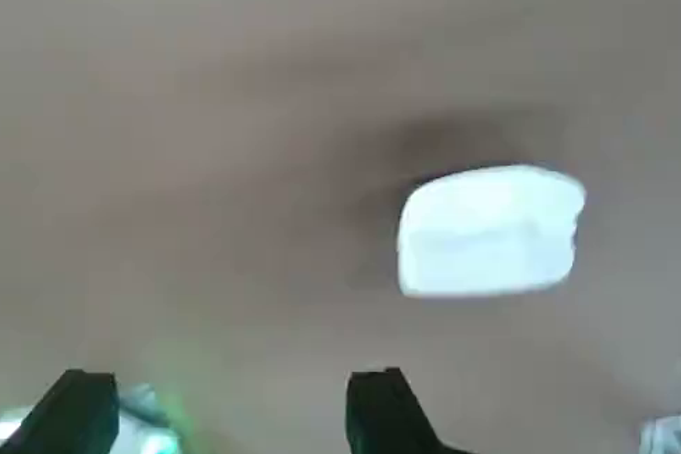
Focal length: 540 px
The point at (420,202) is 1.4 inches above the table.
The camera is 16.2 inches above the table.
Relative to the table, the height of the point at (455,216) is 1.3 inches.
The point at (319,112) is 0.0 inches above the table.
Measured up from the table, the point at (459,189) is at 1.4 inches.
